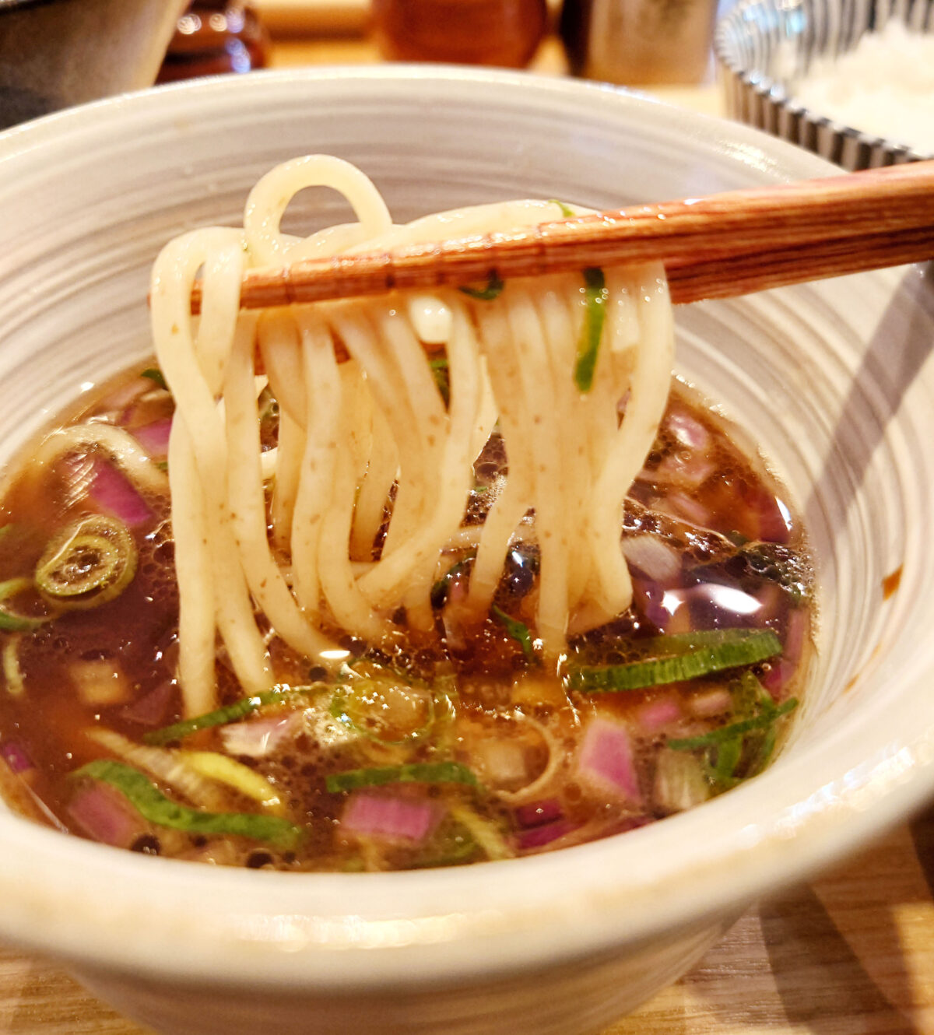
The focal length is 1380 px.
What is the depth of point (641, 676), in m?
0.172
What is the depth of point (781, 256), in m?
0.160
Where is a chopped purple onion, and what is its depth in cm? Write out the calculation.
Position in the image: (391, 817)
Edges: (343, 814), (439, 820)
Size in the image = sqrt((439 - 343)^2 + (820 - 814)^2) = 96 px
Actual size ≈ 1.1 cm
Distance from the camera = focal length * actual size / size in the image = 1380 * 1.1 / 96 = 15.8 cm
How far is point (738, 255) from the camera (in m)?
0.159
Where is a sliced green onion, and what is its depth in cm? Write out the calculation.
Position in the image: (185, 815)
Edges: (75, 771), (295, 846)
Size in the image = sqrt((295 - 75)^2 + (846 - 771)^2) = 232 px
Actual size ≈ 2.6 cm
Distance from the camera = focal length * actual size / size in the image = 1380 * 2.6 / 232 = 15.5 cm
